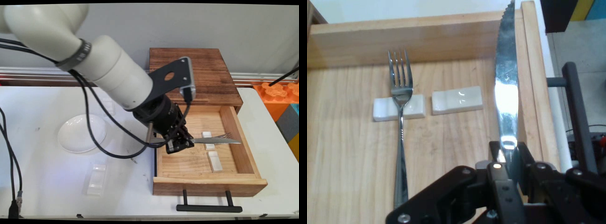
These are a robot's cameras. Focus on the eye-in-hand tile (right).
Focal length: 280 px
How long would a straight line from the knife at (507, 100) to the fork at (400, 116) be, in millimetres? 260
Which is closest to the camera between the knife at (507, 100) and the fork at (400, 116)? knife
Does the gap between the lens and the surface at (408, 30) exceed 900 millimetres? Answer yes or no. No.
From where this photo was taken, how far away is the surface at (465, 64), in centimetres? 45.3
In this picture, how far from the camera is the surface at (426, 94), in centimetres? 43.9
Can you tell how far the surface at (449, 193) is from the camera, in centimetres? 12.0
